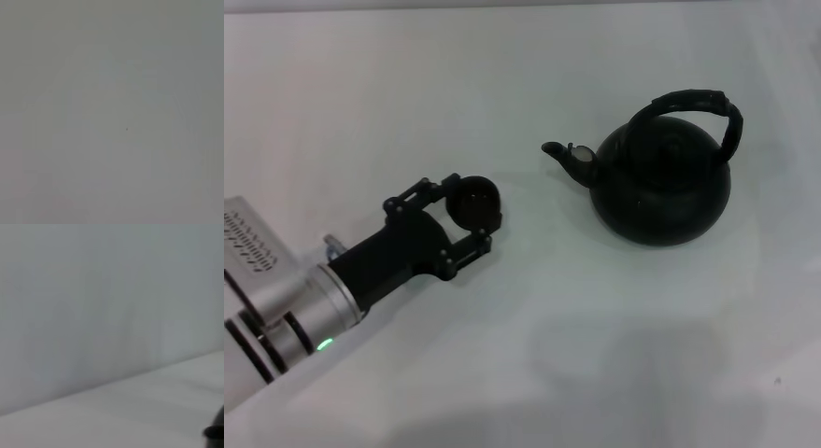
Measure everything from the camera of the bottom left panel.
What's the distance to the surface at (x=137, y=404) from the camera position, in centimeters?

60.3

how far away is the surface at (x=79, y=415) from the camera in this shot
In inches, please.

22.2

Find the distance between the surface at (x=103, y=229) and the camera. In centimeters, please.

61.4

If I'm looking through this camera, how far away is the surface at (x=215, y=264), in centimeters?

79.5

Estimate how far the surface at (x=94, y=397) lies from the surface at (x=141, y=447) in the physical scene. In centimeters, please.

14.4

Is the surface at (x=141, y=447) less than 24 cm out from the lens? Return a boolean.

false

